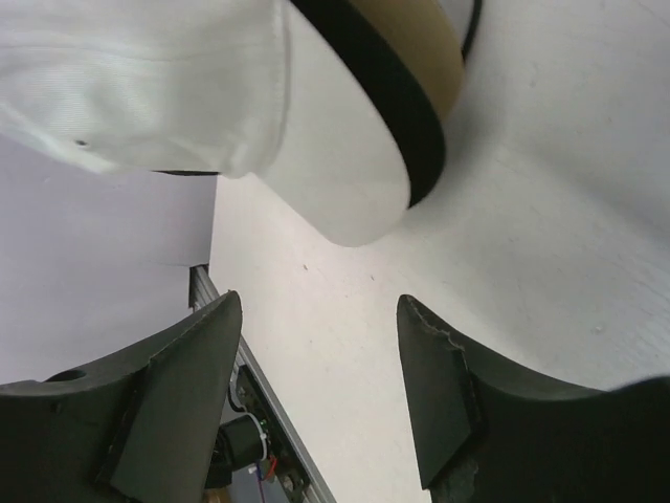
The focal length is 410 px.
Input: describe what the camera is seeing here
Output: Two dark gripper fingers reach in from the bottom over a pale surface. Above them is a rounded item with white, black and tan parts, next to some white fabric. Past the surface's edge at lower left there's a metal rail and some hardware with wires.
Input: fingertips to the point at (424, 41) under 0.07 meters? True or false?
Output: false
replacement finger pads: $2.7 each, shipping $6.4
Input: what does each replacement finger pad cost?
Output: Each replacement finger pad costs $2.7.
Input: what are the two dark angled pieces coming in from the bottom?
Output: They're the gripper's fingers.
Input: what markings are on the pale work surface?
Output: small dark specks
Input: The point at (381, 99) sideways from the fingers: how far? Answer in m. Digits only. Positive means right.
Output: 0.025
Input: camera to the point at (381, 99) distance pls
Answer in m. Digits only.
Output: 0.174
